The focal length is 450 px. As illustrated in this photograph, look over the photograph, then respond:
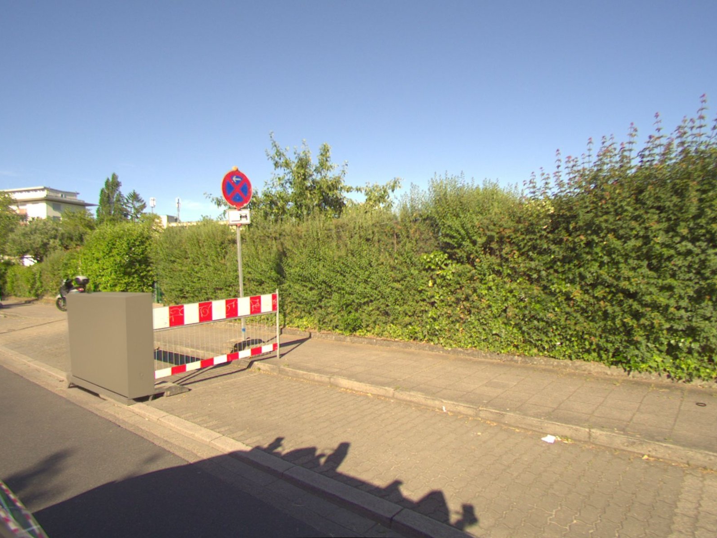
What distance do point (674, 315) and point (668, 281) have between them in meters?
0.37

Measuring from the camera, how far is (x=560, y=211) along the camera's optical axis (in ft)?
19.3

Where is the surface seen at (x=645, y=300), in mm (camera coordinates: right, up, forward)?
(3240, -343, 5124)

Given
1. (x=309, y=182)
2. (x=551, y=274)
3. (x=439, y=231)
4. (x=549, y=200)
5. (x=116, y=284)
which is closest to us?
(x=549, y=200)

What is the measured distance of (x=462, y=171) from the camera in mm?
6775

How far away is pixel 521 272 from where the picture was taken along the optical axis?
662 centimetres

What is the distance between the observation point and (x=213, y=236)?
35.7 feet

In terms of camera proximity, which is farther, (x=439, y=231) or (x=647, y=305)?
(x=439, y=231)

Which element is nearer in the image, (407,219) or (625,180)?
(625,180)

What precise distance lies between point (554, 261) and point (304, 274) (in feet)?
15.0

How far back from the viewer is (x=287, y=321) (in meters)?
9.38

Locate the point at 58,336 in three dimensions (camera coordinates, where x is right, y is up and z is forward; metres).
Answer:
(-6.51, -1.43, 9.56)

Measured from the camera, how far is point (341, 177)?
11.1 m

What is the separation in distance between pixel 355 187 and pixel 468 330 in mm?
7800

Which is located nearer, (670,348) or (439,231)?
(670,348)

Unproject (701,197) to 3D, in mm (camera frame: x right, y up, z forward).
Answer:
(3583, 733, 4751)

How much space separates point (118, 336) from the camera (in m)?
9.37

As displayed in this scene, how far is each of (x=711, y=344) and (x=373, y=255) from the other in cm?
471

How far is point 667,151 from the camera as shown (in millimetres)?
5453

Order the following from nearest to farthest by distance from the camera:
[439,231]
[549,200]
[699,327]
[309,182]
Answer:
1. [699,327]
2. [549,200]
3. [439,231]
4. [309,182]

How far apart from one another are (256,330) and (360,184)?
593 cm

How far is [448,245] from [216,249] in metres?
6.19

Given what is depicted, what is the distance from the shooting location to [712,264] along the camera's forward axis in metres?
4.71
